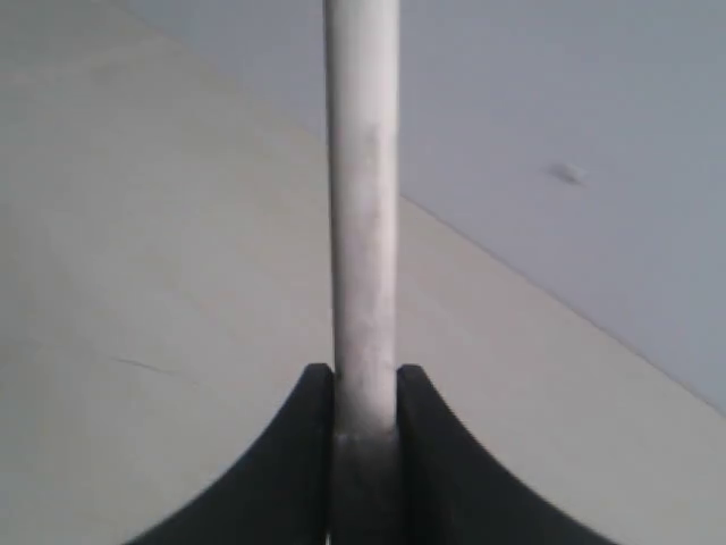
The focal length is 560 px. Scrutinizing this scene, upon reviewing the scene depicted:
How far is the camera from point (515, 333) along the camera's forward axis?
0.521 metres

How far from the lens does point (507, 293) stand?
0.557 metres

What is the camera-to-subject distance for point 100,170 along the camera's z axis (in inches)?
21.13

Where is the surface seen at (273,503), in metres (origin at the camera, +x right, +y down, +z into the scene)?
(-0.011, 0.031, 0.069)

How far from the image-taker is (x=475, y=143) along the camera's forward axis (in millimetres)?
549

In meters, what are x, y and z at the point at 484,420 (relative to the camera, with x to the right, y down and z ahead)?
(0.098, 0.135, 0.445)

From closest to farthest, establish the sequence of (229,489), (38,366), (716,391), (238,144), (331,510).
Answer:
1. (229,489)
2. (331,510)
3. (38,366)
4. (716,391)
5. (238,144)

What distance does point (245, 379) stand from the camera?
41.9cm

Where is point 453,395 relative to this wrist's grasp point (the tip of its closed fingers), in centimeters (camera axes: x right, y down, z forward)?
(7.3, 8.4, 33.5)

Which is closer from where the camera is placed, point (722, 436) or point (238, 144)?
point (722, 436)

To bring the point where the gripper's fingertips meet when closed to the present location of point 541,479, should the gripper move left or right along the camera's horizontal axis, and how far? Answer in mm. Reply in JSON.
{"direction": "right", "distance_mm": 133}

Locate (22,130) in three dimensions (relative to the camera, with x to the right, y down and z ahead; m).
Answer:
(-0.330, -0.117, 0.548)

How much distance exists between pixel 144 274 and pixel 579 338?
39.9 centimetres

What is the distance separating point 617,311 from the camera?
543 mm

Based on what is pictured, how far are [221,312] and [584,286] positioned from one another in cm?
34.7

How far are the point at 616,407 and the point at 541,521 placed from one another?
47.9 centimetres

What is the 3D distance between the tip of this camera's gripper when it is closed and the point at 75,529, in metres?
0.296

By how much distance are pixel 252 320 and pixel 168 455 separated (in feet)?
0.406

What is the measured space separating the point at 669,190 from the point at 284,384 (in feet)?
1.136

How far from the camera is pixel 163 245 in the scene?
19.34 inches

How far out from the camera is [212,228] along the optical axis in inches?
20.45

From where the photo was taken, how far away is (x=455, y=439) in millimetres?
86

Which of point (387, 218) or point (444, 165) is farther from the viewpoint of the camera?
point (444, 165)

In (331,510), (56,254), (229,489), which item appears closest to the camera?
(229,489)

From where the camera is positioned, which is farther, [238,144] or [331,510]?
[238,144]

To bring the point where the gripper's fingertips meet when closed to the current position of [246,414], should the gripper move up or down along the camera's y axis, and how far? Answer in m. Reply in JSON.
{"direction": "down", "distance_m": 0.083}
